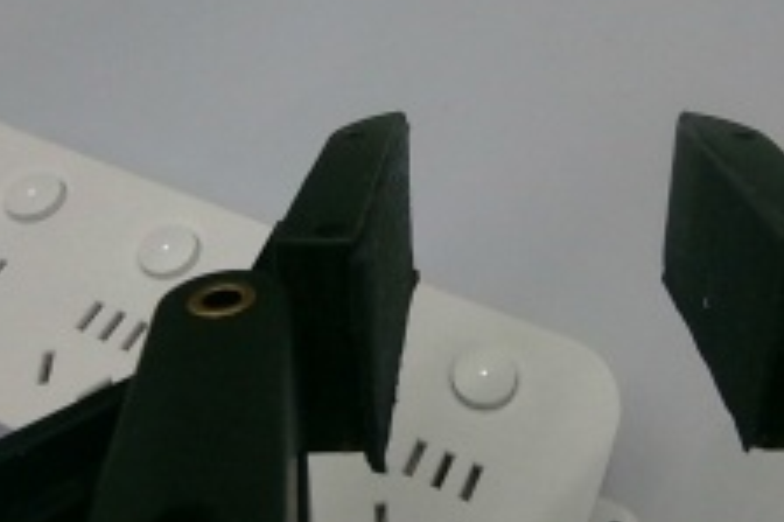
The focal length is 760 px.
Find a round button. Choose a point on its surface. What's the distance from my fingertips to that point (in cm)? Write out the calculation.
Where the fingertips would meet: pixel (558, 224), depth ≈ 11.2 cm
Round button: pixel (481, 376), depth ≈ 17.0 cm
Forward = object depth - fingertip depth = 17.0 - 11.2 = 5.8 cm
Right of the fingertips ≈ -1.2 cm
Down from the fingertips ≈ 3.5 cm
Straight-line distance = √(forward² + right² + down²) = √(5.8² + (-1.2)² + 3.5²) = 6.9 cm
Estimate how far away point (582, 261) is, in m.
0.224
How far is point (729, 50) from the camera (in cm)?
27.8
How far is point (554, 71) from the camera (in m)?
0.271
